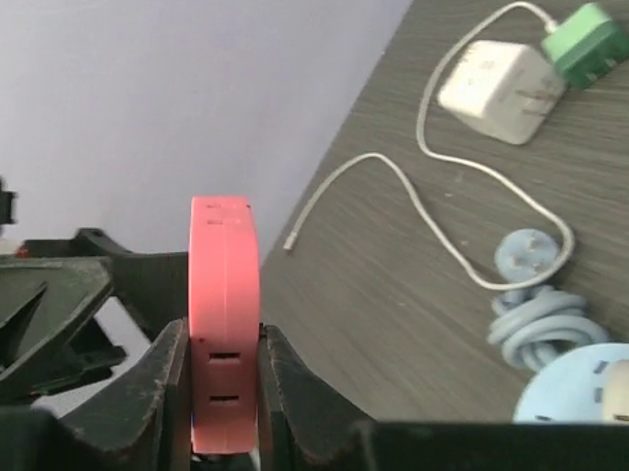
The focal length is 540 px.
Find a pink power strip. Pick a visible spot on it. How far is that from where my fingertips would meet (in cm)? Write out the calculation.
Where the fingertips would meet: pixel (227, 336), depth ≈ 14.9 cm
Pink power strip: pixel (225, 256), depth ≈ 12.7 cm
Forward = object depth − fingertip depth = 12.7 − 14.9 = -2.2 cm
Right of the fingertips ≈ 0.0 cm
Down from the fingertips ≈ -2.1 cm
Straight-line distance = √(forward² + right² + down²) = √((-2.2)² + 0.0² + (-2.1)²) = 3.0 cm
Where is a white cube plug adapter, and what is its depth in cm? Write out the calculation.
Location: (502, 90)
Edges: (459, 59), (545, 116)
Apparent size = √((545 − 459)² + (116 − 59)²) = 103 px
Actual size ≈ 7.7 cm
Depth = focal length × actual size / apparent size = 540 × 7.7 / 103 = 40.4 cm
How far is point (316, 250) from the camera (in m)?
0.62
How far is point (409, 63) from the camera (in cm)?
59.1
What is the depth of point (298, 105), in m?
0.72
